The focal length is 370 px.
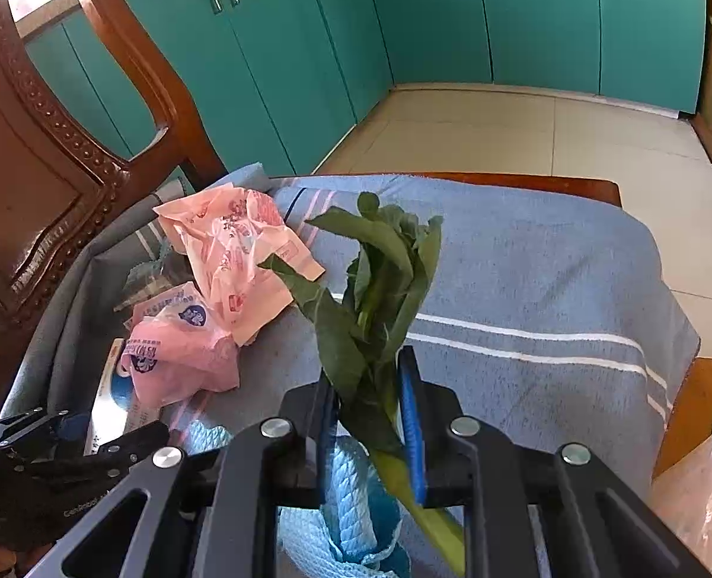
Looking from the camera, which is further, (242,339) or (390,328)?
(242,339)

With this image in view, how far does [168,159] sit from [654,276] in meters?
0.411

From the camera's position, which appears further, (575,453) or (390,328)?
(390,328)

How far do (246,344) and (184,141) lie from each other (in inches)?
9.10

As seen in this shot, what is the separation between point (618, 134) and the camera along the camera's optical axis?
0.876 meters

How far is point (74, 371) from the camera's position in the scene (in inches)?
8.84

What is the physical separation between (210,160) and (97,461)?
319mm

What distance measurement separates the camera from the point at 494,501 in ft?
0.180

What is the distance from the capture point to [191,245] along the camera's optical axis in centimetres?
22.8

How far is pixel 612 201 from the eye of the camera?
213 millimetres

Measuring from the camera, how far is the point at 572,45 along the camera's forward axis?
0.877 metres

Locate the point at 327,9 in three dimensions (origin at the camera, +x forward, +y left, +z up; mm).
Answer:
(877, 100, 857)

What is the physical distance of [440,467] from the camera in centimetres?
7.0

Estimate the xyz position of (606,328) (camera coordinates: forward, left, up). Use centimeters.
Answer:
(15.1, -12.5, -2.2)

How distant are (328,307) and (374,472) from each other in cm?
5.6

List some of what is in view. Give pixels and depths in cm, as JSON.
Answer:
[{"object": "light blue cloth", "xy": [354, 538], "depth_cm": 9.4}, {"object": "blue striped towel", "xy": [525, 283], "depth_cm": 18.7}, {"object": "green leafy vegetable", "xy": [372, 296], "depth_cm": 11.0}]

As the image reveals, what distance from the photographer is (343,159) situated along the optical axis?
3.706 feet

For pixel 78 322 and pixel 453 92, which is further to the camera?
pixel 453 92
